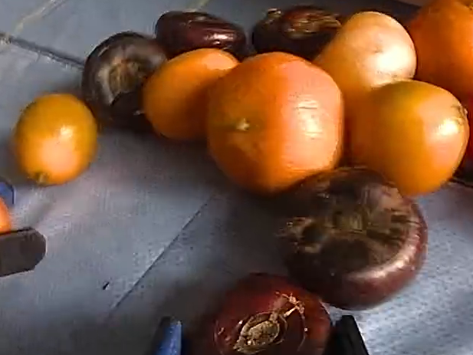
With x set to the dark chestnut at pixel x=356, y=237's center column, would img[:, x:] contain the orange at pixel x=275, y=112's center?
no
Measuring horizontal pixel position from the image's left edge, is the orange at pixel x=275, y=112 nearer to that edge than the dark chestnut?
yes
Turn the image a quarter turn anticlockwise: which of the dark chestnut or the orange at pixel x=275, y=112 is then nearer the right-hand edge?
the dark chestnut
Plotting raw top-origin pixel (x, y) centers on a standard y-up chart, which point sits nearer the chart's top, the orange at pixel x=275, y=112 or the dark chestnut?
the dark chestnut
